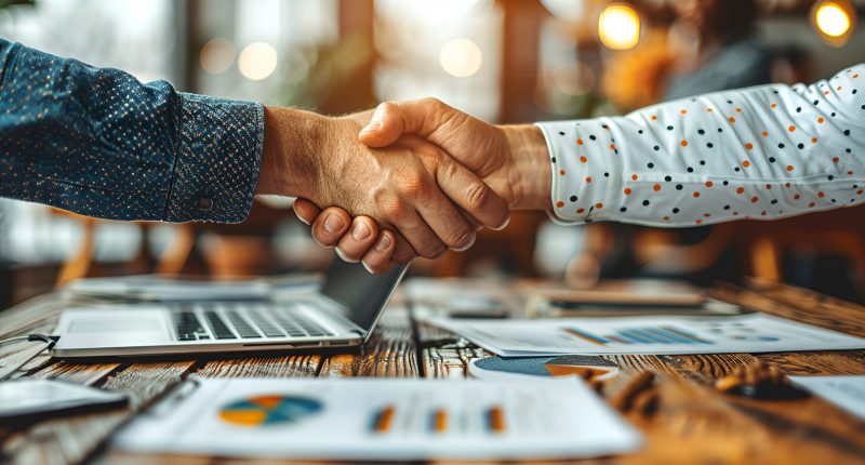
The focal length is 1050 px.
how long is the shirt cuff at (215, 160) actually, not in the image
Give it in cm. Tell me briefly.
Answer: Judging from the image, the shirt cuff at (215, 160) is about 10.4 centimeters long.
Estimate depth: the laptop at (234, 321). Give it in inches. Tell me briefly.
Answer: From where the picture was taken, the laptop at (234, 321) is about 35.4 inches away.
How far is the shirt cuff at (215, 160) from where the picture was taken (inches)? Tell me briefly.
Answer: Relative to the camera, the shirt cuff at (215, 160) sits at a depth of 34.7 inches.
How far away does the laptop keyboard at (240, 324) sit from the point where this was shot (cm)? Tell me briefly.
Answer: Measured from the camera, the laptop keyboard at (240, 324) is 87.7 centimeters away.
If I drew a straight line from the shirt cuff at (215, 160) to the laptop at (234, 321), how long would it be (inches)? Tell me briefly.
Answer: The Euclidean distance from the shirt cuff at (215, 160) to the laptop at (234, 321) measures 5.5 inches.
